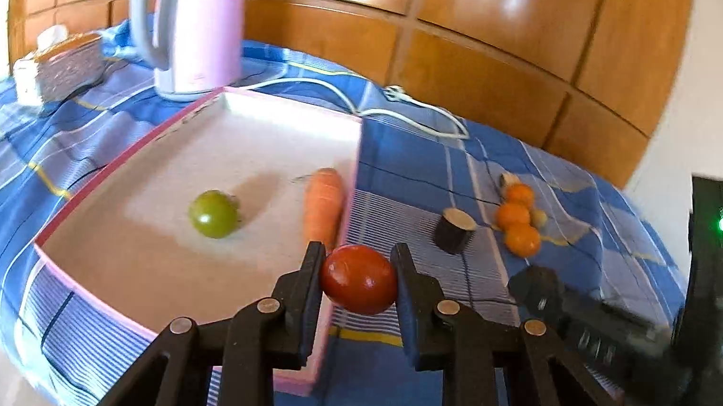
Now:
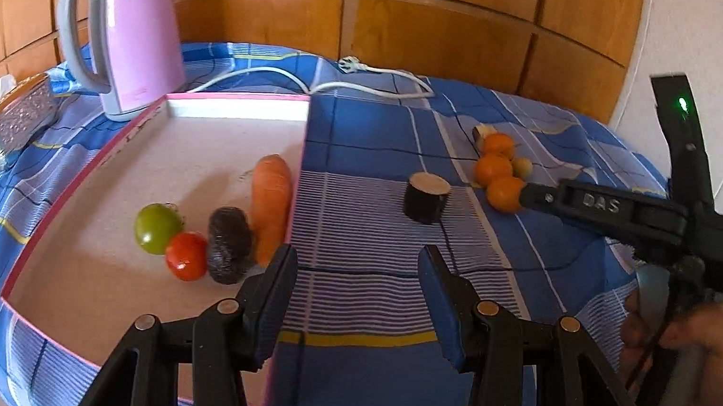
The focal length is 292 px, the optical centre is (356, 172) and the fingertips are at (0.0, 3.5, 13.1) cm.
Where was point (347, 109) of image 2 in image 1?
[391, 137]
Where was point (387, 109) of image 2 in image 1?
[426, 144]
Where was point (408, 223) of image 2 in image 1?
[436, 250]
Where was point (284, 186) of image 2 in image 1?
[338, 198]
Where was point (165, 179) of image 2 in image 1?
[219, 167]
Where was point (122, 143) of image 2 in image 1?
[179, 123]
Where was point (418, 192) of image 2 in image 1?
[449, 224]
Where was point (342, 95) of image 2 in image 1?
[387, 122]
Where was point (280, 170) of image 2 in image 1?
[336, 183]
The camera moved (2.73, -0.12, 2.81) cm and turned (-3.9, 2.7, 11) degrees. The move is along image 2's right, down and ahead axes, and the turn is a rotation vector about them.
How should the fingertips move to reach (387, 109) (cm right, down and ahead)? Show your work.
Match in image 1: (426, 144)
Lens distortion: too large to triangulate
Depth by eye ≈ 36.0 cm
Right of the camera ≈ 3.9 cm
Down from the camera ≈ -7.9 cm
Offset = (right, down, depth) - fingertips = (3.9, -7.9, 36.0) - (0.0, 3.5, 13.1) = (3.9, -11.4, 22.9) cm
Between the fingers? no
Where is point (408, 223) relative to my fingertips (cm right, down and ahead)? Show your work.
Match in image 1: (436, 250)
Lens distortion: too large to triangulate
Depth by eye ≈ 21.6 cm
Right of the camera ≈ 4.0 cm
Down from the camera ≈ 3.9 cm
Offset = (right, down, depth) - fingertips = (4.0, 3.9, 21.6) - (0.0, 3.5, 13.1) = (4.0, 0.4, 8.5) cm
Between the fingers? no
